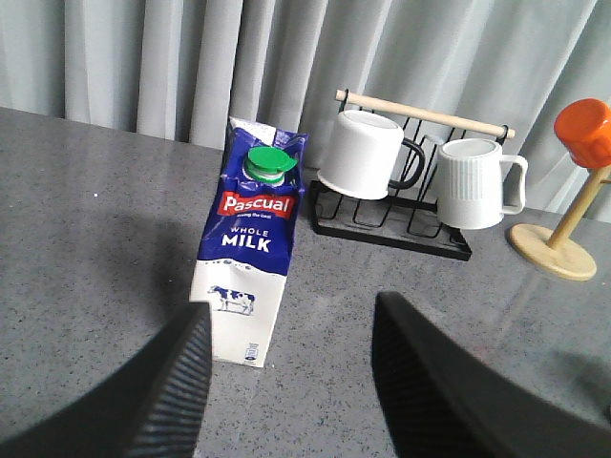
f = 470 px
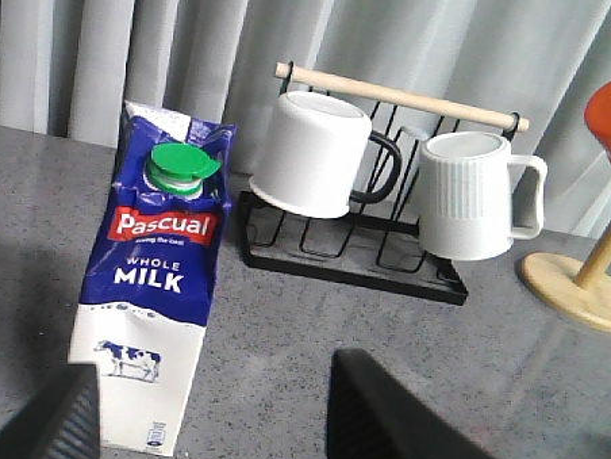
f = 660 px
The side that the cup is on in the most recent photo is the right.
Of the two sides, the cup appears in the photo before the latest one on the right.
